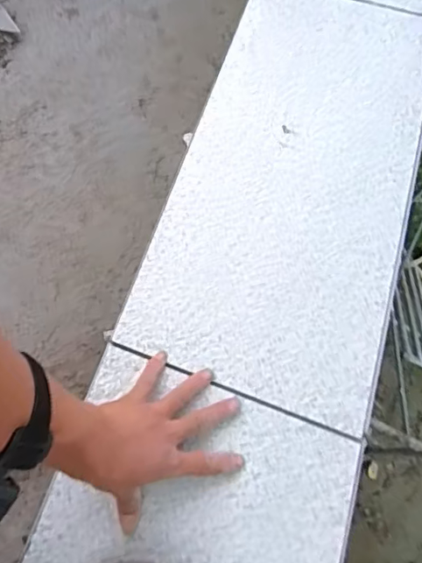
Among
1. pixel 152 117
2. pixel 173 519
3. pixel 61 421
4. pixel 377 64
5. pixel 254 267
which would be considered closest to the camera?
pixel 61 421

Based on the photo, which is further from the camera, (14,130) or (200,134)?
(14,130)

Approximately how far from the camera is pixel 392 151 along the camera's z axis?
0.646m

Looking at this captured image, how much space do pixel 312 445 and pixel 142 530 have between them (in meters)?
0.187

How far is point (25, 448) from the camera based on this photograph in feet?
1.150

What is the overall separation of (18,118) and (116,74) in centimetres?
30.4

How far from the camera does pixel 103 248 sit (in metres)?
1.206

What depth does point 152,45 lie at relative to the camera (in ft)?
4.557

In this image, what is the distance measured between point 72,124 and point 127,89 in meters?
0.194

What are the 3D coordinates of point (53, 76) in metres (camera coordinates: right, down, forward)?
(-0.438, -0.574, 1.308)

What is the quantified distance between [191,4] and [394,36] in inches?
36.73

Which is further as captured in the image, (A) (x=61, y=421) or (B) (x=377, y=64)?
(B) (x=377, y=64)

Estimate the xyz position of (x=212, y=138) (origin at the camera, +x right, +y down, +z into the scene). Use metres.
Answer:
(0.002, -0.183, 0.630)

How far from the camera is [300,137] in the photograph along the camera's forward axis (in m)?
0.641

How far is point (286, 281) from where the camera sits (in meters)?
0.599

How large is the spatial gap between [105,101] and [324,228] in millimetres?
922

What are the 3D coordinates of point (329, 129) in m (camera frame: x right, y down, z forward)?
(0.152, -0.197, 0.646)

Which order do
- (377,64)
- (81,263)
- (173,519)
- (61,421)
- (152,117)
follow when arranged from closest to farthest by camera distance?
(61,421), (173,519), (377,64), (81,263), (152,117)

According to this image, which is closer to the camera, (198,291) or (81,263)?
(198,291)

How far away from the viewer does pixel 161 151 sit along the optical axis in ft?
4.258

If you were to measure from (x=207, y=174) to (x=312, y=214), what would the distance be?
0.135 metres

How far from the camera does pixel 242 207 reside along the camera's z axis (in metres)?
0.612

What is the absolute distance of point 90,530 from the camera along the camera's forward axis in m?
0.530
